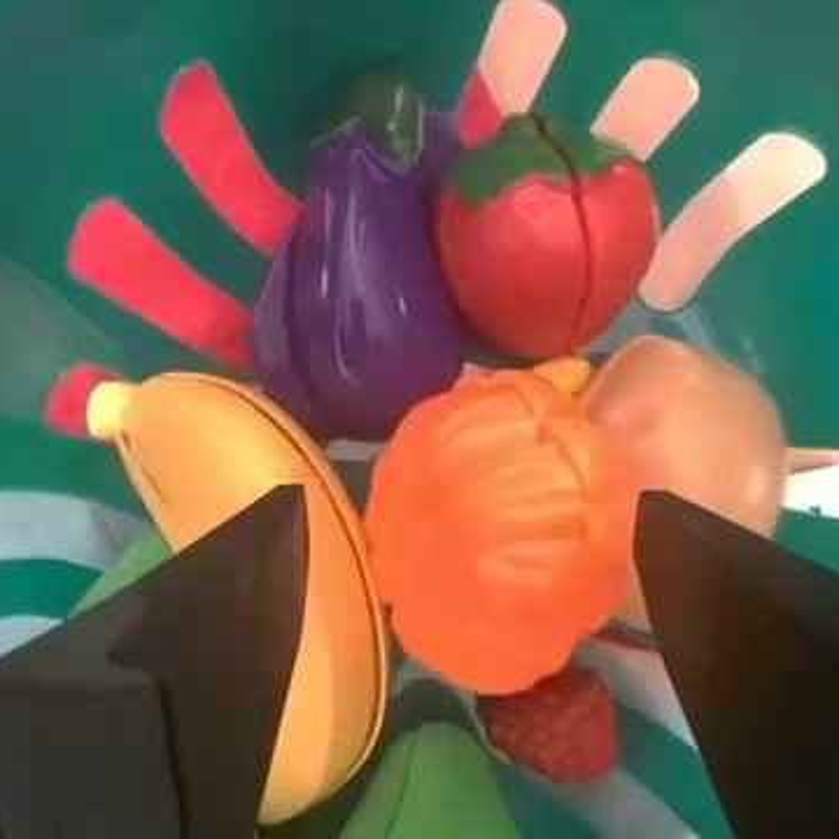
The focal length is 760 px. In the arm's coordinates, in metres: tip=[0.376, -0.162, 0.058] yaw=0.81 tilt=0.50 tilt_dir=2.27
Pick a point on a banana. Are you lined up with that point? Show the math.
Banana: pixel (336, 625)
Spot straight below the gripper: (464, 540)
Gap right in the picture ≈ -0.019 m
Gap up in the picture ≈ -0.016 m
Picture right, in the arm's axes = (cos(yaw), sin(yaw)) = (cos(0.81), sin(0.81)) = (0.689, 0.724)
Picture up, in the arm's axes = (-sin(yaw), cos(yaw)) = (-0.724, 0.689)
Move = gap right × picture right + gap up × picture up = -0.019 × (0.689, 0.724) + (-0.016) × (-0.724, 0.689) = (-0.002, -0.025) m
New position = tip + move = (0.376, -0.162) + (-0.002, -0.025) = (0.374, -0.187) m
Length of the move = √((-0.002)² + (-0.025)²) = 0.025 m
Lined up (within 0.02 m)? 0.025 ≥ 0.02, so no
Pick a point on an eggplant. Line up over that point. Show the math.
Eggplant: pixel (339, 259)
Spot straight below the gripper: (464, 540)
Gap right in the picture ≈ -0.020 m
Gap up in the picture ≈ 0.051 m
Picture right, in the arm's axes = (cos(yaw), sin(yaw)) = (cos(0.81), sin(0.81)) = (0.689, 0.724)
Picture up, in the arm's axes = (-sin(yaw), cos(yaw)) = (-0.724, 0.689)
Move = gap right × picture right + gap up × picture up = -0.020 × (0.689, 0.724) + 0.051 × (-0.724, 0.689) = (-0.051, 0.021) m
New position = tip + move = (0.376, -0.162) + (-0.051, 0.021) = (0.325, -0.141) m
Length of the move = √((-0.051)² + 0.021²) = 0.055 m
Lined up before moving (within 0.02 m)? 0.055 ≥ 0.02, so no
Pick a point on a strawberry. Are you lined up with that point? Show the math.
Strawberry: pixel (544, 231)
Spot straight below the gripper: (464, 540)
Gap right in the picture ≈ 0.018 m
Gap up in the picture ≈ 0.056 m
Picture right, in the arm's axes = (cos(yaw), sin(yaw)) = (cos(0.81), sin(0.81)) = (0.689, 0.724)
Picture up, in the arm's axes = (-sin(yaw), cos(yaw)) = (-0.724, 0.689)
Move = gap right × picture right + gap up × picture up = 0.018 × (0.689, 0.724) + 0.056 × (-0.724, 0.689) = (-0.028, 0.052) m
New position = tip + move = (0.376, -0.162) + (-0.028, 0.052) = (0.348, -0.110) m
Length of the move = √((-0.028)² + 0.052²) = 0.059 m
Lined up (within 0.02 m)? 0.059 ≥ 0.02, so no
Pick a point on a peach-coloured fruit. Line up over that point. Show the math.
Peach-coloured fruit: pixel (700, 432)
Spot straight below the gripper: (464, 540)
Gap right in the picture ≈ 0.046 m
Gap up in the picture ≈ 0.019 m
Picture right, in the arm's axes = (cos(yaw), sin(yaw)) = (cos(0.81), sin(0.81)) = (0.689, 0.724)
Picture up, in the arm's axes = (-sin(yaw), cos(yaw)) = (-0.724, 0.689)
Move = gap right × picture right + gap up × picture up = 0.046 × (0.689, 0.724) + 0.019 × (-0.724, 0.689) = (0.018, 0.046) m
New position = tip + move = (0.376, -0.162) + (0.018, 0.046) = (0.394, -0.116) m
Length of the move = √(0.018² + 0.046²) = 0.049 m
Lined up before moving (within 0.02 m)? 0.049 ≥ 0.02, so no
